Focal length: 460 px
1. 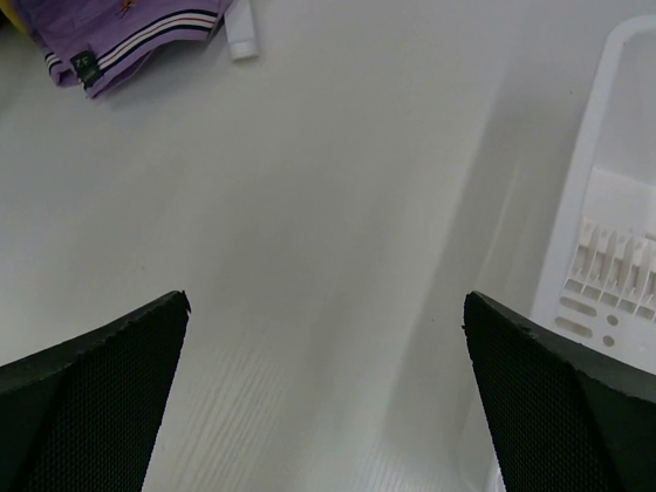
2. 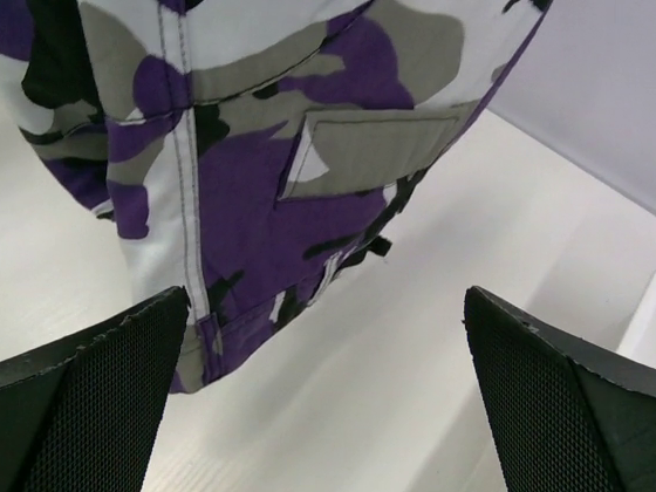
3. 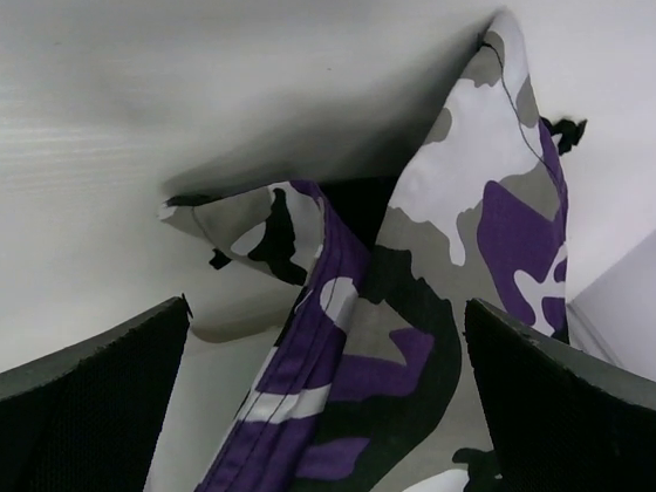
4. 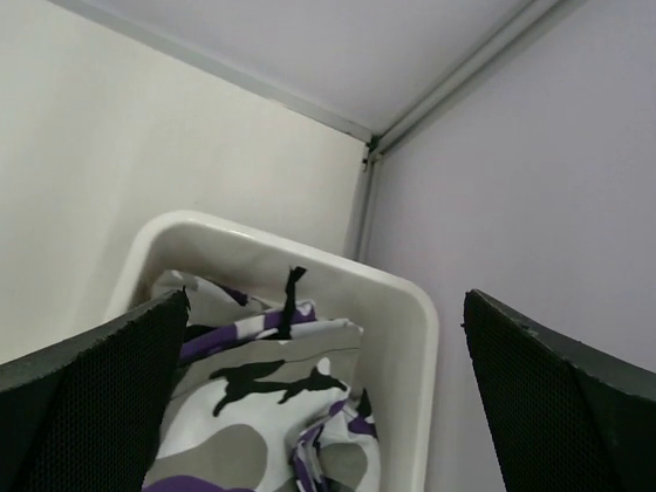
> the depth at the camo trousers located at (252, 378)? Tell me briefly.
That's 31.4cm.
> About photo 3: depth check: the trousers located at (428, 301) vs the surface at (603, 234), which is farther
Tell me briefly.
The surface at (603, 234) is further.
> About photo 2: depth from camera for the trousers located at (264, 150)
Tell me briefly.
It's about 18.5cm away.
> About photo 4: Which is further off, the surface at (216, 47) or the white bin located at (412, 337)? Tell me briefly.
The surface at (216, 47).
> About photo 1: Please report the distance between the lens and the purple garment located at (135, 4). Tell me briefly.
Approximately 45.3cm.
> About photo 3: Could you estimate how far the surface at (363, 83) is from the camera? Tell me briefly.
It's 19.7cm away.
